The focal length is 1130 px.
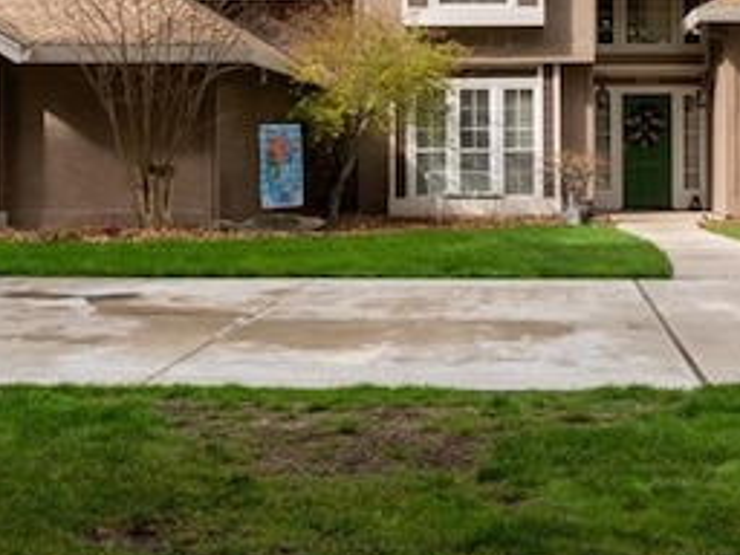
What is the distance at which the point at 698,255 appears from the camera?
45.7 ft

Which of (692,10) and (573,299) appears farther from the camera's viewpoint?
(692,10)

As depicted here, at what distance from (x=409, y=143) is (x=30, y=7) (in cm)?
645

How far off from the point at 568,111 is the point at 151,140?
7.19 m

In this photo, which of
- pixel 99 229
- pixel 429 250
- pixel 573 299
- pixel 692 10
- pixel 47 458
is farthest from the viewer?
pixel 692 10

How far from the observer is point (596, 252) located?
45.3ft

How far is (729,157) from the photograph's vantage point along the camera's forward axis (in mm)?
18575

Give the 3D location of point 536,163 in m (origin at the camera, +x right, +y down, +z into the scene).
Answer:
(2.90, -1.99, 19.32)

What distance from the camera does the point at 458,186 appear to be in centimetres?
1946

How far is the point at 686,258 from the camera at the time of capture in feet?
45.1

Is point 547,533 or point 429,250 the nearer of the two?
point 547,533

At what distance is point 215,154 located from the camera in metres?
17.4

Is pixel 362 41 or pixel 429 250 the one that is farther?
pixel 362 41

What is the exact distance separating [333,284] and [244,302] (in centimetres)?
151

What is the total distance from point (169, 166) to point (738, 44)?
9.59m

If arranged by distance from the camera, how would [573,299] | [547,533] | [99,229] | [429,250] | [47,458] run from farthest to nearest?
[99,229], [429,250], [573,299], [47,458], [547,533]

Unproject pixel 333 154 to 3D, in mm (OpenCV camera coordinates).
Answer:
(-608, -2152, 19589)

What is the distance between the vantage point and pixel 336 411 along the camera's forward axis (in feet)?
21.3

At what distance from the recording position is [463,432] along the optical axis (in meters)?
5.93

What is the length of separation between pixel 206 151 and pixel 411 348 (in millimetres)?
9488

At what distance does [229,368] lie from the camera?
26.0 feet

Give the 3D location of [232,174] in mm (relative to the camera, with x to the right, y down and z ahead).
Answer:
(-2146, -1647, 18015)

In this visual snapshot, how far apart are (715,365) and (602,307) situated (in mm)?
2806
